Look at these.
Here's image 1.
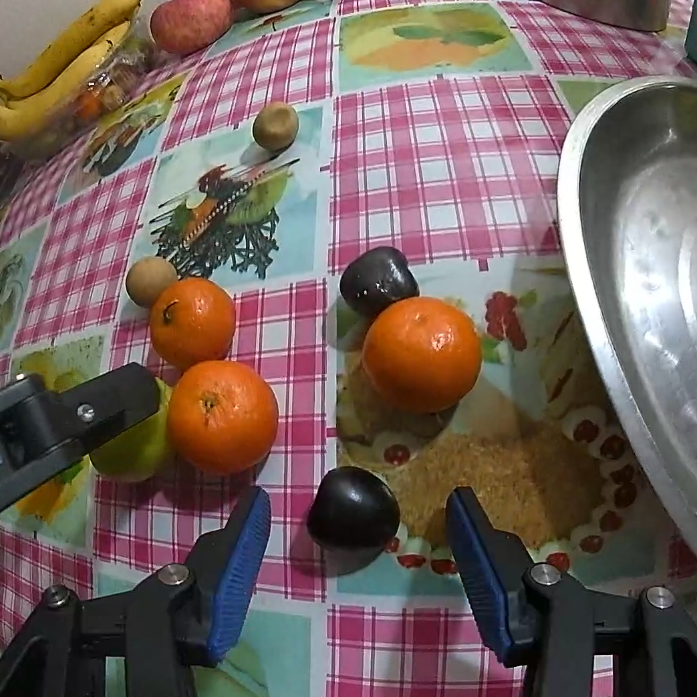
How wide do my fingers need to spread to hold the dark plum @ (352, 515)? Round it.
1 in
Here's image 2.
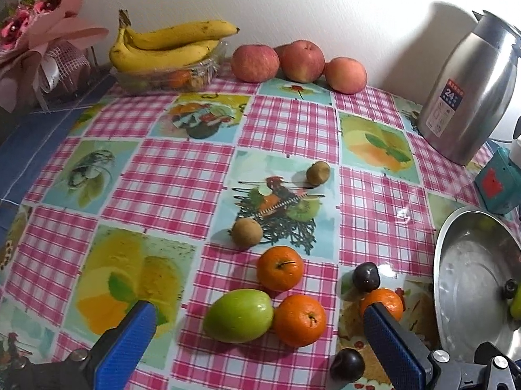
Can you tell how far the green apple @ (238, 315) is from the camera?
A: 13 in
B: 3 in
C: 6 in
C: 6 in
